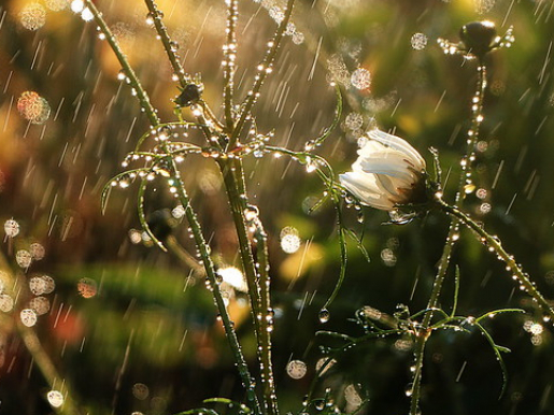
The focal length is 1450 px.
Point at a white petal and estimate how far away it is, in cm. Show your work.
Position in the image: (398, 147)
Edge pixels: (371, 130), (424, 163)
Size in the image = √((424 - 371)² + (163 - 130)²) = 62 px
Physical size ≈ 2.1 cm
Depth = focal length × physical size / size in the image = 1450 × 2.1 / 62 = 49.1 cm
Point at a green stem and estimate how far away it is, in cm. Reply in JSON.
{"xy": [253, 281], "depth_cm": 44.4}
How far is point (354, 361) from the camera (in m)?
0.611
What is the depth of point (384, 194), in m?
0.480
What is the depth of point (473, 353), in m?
0.627
